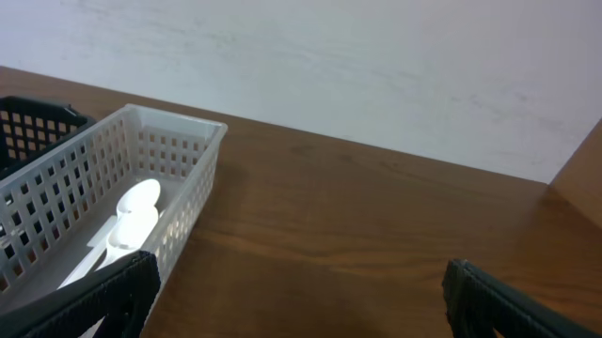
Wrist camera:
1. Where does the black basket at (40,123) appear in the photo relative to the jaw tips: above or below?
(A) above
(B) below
A
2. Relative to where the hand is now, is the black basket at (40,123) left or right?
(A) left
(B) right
A
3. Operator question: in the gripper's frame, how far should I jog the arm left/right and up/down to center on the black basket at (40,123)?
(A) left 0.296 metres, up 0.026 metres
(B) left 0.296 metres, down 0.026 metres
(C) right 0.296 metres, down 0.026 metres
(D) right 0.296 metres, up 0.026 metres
B
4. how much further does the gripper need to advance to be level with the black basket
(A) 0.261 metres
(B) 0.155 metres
A
